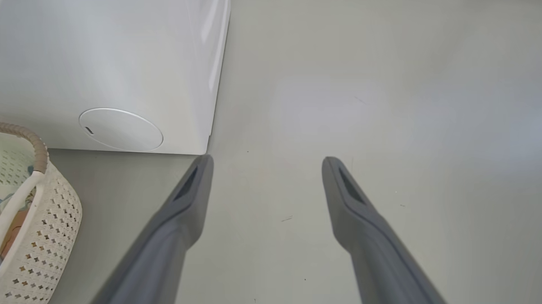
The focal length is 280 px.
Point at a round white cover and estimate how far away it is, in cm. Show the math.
Location: (121, 129)
Endpoints: (80, 116), (161, 143)
Apparent span = √((161 − 80)² + (143 − 116)²) = 85 px
True span ≈ 10.6 cm
Depth = focal length × true span / apparent span = 280 × 10.6 / 85 = 34.9 cm
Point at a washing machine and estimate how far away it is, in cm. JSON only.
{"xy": [68, 30], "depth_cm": 23.3}
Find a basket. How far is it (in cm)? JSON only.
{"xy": [51, 231], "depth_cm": 29.2}
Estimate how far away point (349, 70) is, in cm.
55.5
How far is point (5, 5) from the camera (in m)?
0.213
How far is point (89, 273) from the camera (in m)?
0.334
